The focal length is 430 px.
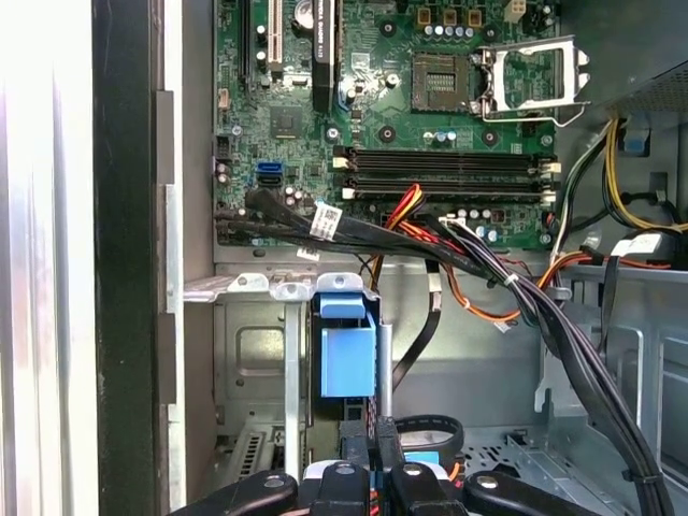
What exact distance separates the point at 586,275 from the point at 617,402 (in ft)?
0.29

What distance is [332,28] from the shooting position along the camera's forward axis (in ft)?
0.75

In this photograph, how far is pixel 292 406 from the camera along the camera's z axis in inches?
6.49

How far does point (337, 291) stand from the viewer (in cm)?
16.3

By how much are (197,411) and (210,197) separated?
13.5cm

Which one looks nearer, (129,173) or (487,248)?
(129,173)

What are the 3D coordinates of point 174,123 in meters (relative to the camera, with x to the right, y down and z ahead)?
(-0.057, -0.048, 0.145)

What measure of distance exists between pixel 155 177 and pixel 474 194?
213 millimetres

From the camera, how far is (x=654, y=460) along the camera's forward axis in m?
0.20

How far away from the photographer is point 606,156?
0.967 ft

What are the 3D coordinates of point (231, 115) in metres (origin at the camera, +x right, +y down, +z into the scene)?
(-0.076, -0.102, 0.294)

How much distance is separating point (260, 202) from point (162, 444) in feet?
0.47

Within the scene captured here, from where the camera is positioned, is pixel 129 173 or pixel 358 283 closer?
pixel 129 173

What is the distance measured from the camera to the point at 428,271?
0.26 metres

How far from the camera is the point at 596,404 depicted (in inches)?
8.12

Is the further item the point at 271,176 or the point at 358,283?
the point at 271,176

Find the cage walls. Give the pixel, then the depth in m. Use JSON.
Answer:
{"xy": [253, 356], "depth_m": 0.314}

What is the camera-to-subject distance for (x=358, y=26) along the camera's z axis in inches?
11.77
